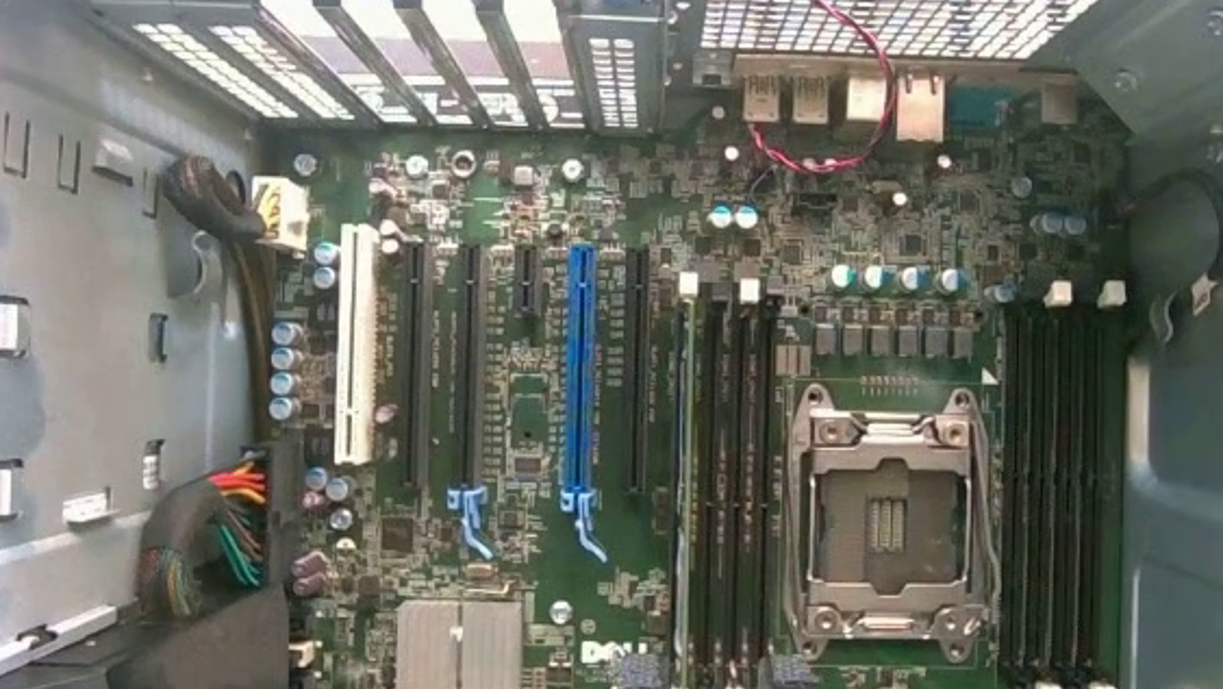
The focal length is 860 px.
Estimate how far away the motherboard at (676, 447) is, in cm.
32.7
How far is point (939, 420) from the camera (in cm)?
32.3
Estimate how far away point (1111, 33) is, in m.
0.25
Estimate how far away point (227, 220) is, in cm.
26.5
